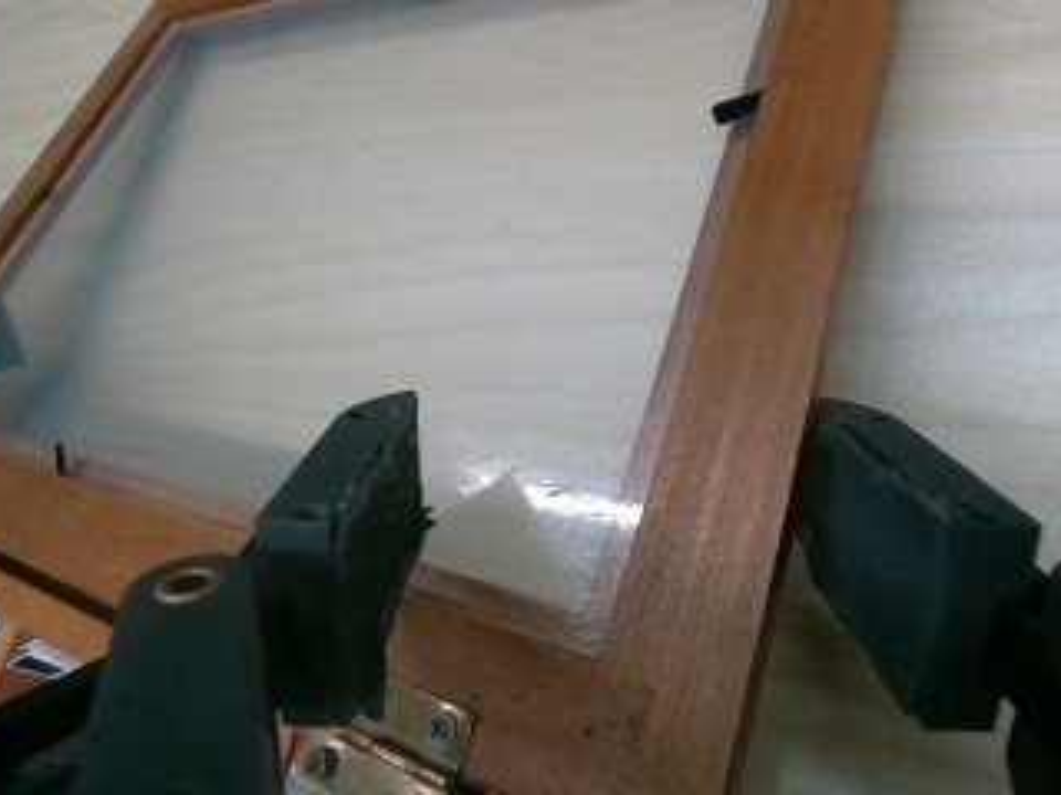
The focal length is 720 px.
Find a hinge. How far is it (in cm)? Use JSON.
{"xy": [396, 753], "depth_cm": 8.3}
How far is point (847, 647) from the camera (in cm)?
11.7
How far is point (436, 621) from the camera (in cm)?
8.4
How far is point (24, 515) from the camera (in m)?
0.142
